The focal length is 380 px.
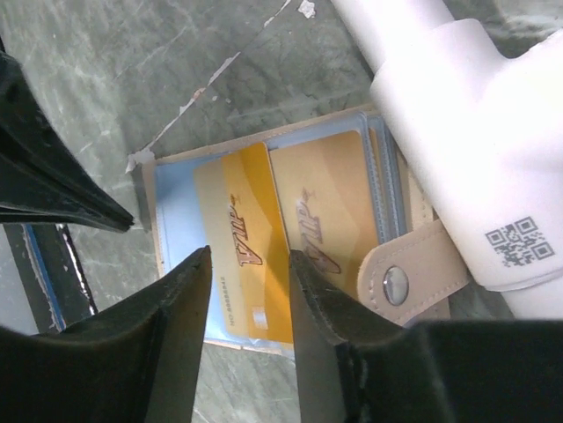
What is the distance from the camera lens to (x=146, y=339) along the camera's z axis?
66mm

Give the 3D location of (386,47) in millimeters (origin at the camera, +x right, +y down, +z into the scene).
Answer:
(29, -46, 108)

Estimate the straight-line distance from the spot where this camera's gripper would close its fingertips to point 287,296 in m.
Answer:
0.031

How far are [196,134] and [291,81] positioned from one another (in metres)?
0.063

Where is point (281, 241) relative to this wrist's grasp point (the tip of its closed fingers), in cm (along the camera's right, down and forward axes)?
(1.3, -0.5, 1.6)

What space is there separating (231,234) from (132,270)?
108 mm

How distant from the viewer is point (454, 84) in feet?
0.319

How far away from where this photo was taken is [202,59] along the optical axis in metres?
0.187

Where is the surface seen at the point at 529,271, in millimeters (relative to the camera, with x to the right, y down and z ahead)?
(58, 14, 92)

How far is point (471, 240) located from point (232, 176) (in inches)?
4.23

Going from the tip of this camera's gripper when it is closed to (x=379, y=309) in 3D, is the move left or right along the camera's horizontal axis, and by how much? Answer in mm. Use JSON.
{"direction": "right", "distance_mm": 40}

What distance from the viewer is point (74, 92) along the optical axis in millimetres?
264

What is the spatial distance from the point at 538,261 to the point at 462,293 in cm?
4.6

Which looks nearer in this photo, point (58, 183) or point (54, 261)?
point (58, 183)

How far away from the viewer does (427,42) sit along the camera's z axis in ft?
0.329

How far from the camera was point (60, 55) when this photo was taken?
26.8cm

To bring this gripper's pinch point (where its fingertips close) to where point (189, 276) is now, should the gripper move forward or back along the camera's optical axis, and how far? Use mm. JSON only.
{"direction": "back", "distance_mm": 39}

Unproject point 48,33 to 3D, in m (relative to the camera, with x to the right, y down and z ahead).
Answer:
(-0.173, -0.133, 0.273)

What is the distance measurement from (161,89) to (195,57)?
3.2 centimetres

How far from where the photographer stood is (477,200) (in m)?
0.097

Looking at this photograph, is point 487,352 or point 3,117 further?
point 3,117

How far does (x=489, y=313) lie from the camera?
13.0 cm

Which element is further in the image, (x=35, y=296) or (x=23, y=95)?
(x=35, y=296)

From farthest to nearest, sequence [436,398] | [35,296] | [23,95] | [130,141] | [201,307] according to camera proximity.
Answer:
1. [35,296]
2. [130,141]
3. [23,95]
4. [201,307]
5. [436,398]

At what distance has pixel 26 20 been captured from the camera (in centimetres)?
29.1

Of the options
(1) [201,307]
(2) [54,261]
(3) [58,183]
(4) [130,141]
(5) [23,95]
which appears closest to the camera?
(1) [201,307]
